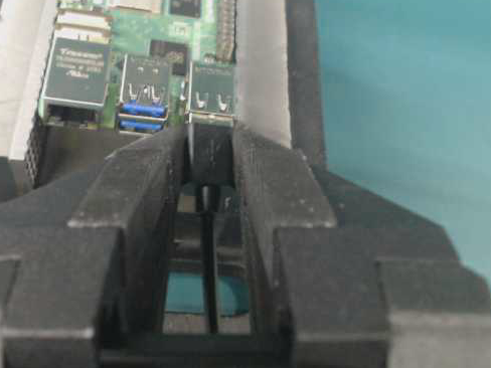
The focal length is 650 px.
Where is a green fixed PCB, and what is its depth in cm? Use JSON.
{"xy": [143, 28], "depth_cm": 20.5}
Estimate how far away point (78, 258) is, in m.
0.082
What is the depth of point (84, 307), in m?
0.073
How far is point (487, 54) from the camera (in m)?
0.307
